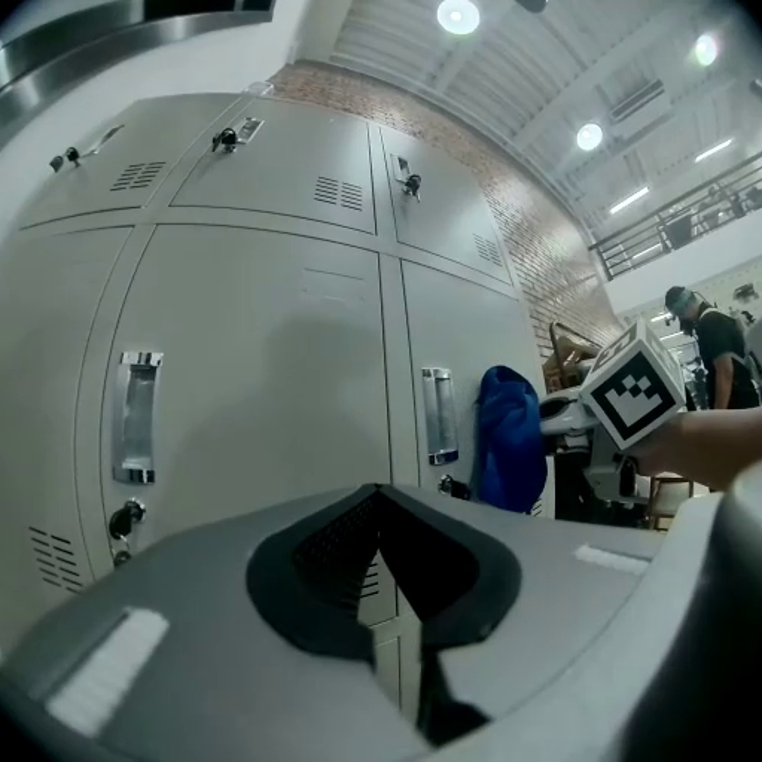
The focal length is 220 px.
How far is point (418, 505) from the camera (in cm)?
8.2
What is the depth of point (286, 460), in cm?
17.1
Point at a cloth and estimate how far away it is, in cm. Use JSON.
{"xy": [509, 441], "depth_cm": 20.7}
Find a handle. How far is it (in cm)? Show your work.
Pixel: (436, 417)
Edge pixels: (436, 368), (443, 463)
Span in the image = sqrt((443 - 436)^2 + (463 - 368)^2) = 95 px
True span ≈ 10.7 cm
Depth = focal length * true span / span in the image = 220 * 10.7 / 95 = 24.8 cm
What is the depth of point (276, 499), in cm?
16.0
